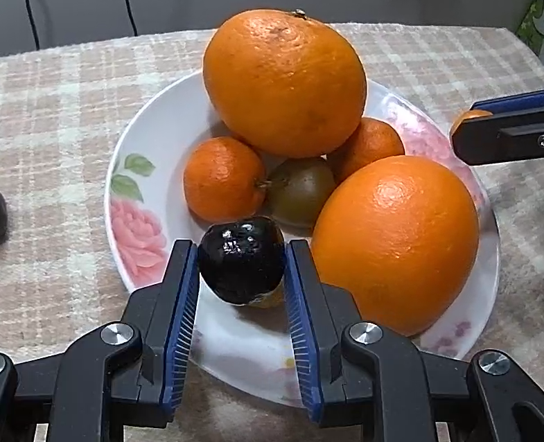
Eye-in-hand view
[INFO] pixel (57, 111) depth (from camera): 21.2 cm
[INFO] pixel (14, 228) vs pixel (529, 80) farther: pixel (529, 80)
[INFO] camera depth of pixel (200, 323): 14.5 cm
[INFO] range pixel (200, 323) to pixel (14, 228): 10.1 cm
